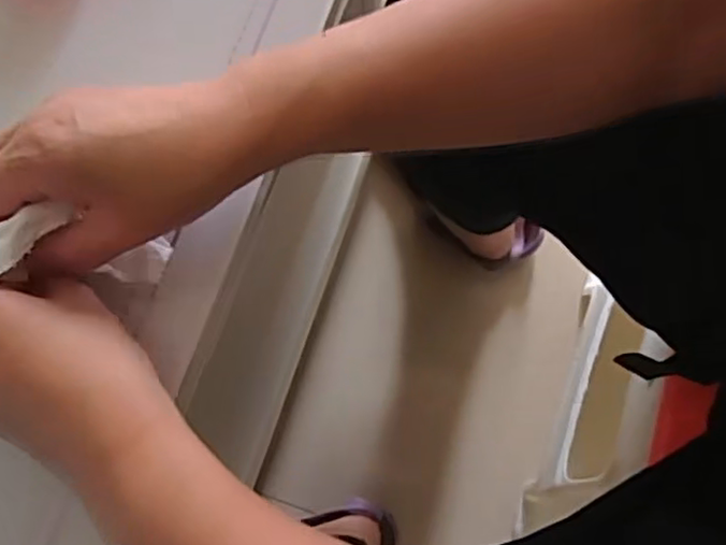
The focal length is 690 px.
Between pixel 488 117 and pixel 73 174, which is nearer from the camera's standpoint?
pixel 73 174

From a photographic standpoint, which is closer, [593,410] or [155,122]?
[155,122]

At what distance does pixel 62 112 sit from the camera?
0.274 metres

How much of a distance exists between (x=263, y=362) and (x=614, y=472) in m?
0.333

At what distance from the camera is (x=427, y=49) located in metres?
0.294

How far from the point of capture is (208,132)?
279 millimetres

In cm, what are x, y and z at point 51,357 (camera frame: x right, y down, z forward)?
(-11.9, 3.3, 26.0)

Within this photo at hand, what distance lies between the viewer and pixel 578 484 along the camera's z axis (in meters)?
0.636

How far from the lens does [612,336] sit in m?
0.699

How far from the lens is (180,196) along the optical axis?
287 millimetres

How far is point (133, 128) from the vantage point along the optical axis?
27.4 centimetres

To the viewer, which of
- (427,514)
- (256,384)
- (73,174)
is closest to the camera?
(73,174)

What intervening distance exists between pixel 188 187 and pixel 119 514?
13.0 centimetres

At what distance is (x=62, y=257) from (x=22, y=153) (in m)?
0.051

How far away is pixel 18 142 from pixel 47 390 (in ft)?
0.325

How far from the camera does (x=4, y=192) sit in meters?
0.278

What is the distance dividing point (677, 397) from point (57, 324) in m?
0.439

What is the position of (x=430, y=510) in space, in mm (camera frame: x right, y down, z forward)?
(75, 265, 762)

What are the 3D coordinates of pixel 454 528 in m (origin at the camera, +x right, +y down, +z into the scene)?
(0.101, 0.281, 0.752)

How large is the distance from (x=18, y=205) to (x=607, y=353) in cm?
58.1

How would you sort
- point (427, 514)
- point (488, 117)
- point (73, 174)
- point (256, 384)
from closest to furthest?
point (73, 174), point (488, 117), point (256, 384), point (427, 514)

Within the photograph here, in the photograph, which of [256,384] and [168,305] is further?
[256,384]

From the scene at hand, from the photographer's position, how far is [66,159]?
27.0 centimetres
